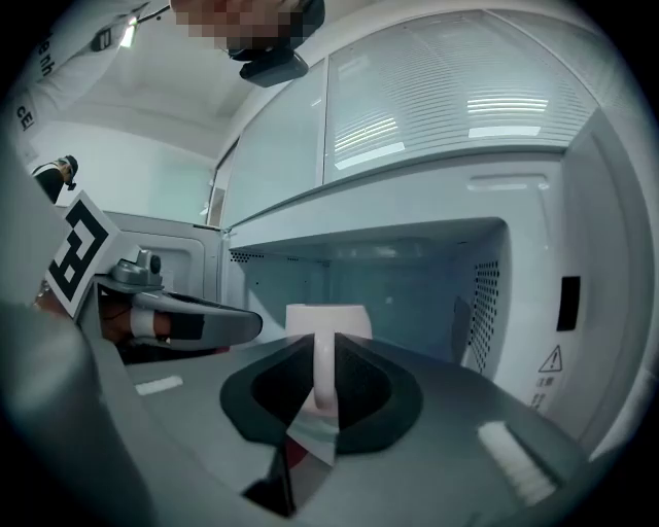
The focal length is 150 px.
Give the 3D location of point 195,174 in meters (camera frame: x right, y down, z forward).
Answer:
(-2.166, -1.407, 1.840)

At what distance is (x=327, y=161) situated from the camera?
1.953 feet

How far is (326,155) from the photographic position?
23.33 inches

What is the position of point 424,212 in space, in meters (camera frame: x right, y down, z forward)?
(0.066, -0.034, 0.096)

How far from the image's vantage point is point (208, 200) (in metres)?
2.085

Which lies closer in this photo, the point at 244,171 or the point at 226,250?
the point at 226,250

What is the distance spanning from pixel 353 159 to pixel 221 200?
2642 mm

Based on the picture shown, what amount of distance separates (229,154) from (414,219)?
107.79 inches

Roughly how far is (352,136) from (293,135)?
1.498ft

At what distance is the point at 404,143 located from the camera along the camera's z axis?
41.1cm

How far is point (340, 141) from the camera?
565 millimetres

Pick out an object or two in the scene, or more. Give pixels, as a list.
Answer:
- white cup (326, 328)
- warning sticker (552, 360)
- microwave door (170, 262)
- open microwave (534, 258)

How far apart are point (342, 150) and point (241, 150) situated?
143.7 cm

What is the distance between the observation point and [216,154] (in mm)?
2064

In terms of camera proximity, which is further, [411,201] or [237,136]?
[237,136]

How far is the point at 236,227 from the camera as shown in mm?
199

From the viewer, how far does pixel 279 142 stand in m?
0.849

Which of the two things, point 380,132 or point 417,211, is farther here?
point 380,132
